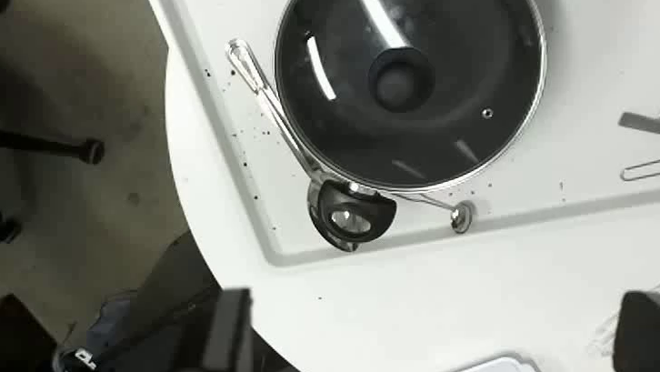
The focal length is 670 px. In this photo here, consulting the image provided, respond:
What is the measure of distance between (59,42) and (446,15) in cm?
120.1

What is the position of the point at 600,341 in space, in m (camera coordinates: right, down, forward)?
(0.350, 0.202, 0.864)

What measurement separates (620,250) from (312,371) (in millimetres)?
460

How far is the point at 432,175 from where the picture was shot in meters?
0.71

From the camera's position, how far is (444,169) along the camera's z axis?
0.71 meters

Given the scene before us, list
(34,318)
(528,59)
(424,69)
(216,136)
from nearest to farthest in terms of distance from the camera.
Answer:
(424,69), (528,59), (216,136), (34,318)

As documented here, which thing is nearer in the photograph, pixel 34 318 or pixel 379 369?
pixel 379 369

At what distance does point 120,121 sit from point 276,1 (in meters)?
1.06

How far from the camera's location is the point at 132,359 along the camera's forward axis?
1.31 metres

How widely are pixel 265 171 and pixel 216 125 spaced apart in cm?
8.2

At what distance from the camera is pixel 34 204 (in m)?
1.86

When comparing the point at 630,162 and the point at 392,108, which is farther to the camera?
the point at 630,162

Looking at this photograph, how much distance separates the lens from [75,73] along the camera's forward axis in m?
1.64

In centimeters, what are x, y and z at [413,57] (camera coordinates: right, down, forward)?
(7.0, -10.8, 57.7)

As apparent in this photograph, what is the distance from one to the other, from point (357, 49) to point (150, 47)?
0.97 meters

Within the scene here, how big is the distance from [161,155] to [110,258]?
1.343ft

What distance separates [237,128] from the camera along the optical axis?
32.17 inches

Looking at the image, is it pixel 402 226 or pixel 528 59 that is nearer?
pixel 528 59

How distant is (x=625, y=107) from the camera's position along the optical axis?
723 mm

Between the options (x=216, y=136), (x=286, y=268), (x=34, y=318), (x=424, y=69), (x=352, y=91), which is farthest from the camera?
(x=34, y=318)

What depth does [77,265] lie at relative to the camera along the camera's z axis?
6.377 feet

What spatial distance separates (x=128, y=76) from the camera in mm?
1613

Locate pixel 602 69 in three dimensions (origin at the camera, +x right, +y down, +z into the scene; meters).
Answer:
(0.279, -0.118, 0.709)
